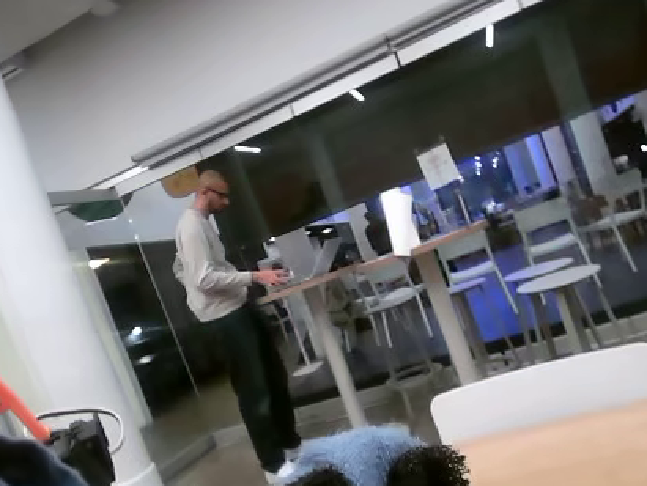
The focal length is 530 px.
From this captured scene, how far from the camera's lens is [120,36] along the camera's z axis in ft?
9.173

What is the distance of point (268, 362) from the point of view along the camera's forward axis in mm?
2476

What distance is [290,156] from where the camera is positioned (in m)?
3.055

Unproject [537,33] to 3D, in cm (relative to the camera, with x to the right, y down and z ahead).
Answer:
(106.9, -104.0, 275.0)

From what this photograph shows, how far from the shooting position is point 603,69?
2.722 metres

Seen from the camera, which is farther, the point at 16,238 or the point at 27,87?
the point at 27,87

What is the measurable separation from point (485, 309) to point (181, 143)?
1.844 m

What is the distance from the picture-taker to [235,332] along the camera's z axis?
2455 millimetres

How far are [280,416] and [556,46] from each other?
7.454ft

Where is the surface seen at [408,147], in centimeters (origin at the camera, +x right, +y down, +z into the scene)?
(46.1, -51.7, 293.6)

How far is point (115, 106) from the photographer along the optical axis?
9.364 ft

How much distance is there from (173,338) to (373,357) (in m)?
1.174

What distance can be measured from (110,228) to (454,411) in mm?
2593

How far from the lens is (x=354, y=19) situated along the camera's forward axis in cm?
255.1

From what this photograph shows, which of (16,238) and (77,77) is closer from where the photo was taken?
(16,238)

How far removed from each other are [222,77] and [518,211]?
1678 mm

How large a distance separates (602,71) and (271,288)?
1.967m

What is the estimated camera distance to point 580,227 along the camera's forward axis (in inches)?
111.13

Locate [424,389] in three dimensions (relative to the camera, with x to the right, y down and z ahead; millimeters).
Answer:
(562, 815, 2913)

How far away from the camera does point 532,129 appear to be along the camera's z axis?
281.9 centimetres
